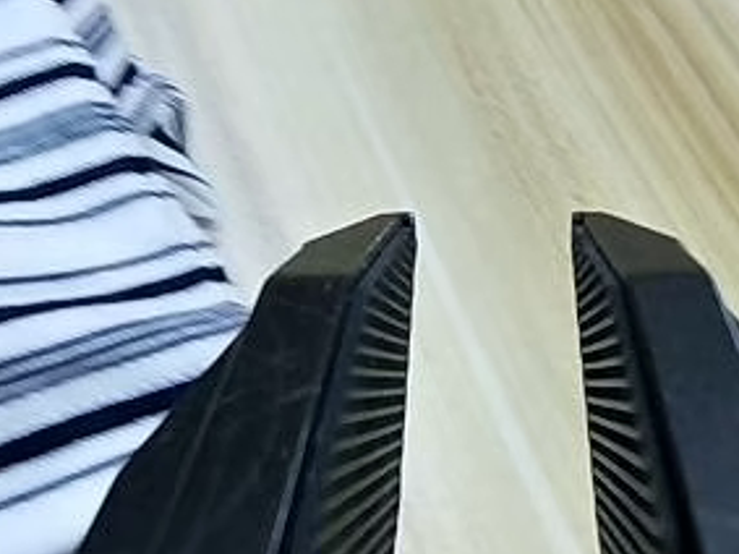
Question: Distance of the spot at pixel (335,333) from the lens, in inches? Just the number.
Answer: 2.8

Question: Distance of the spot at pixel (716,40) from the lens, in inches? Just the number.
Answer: 9.2

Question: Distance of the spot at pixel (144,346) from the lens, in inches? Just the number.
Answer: 5.2

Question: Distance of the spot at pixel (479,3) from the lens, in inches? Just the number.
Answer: 8.1

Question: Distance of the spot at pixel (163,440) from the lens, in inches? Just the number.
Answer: 2.6

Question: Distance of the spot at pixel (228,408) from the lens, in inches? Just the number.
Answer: 2.6

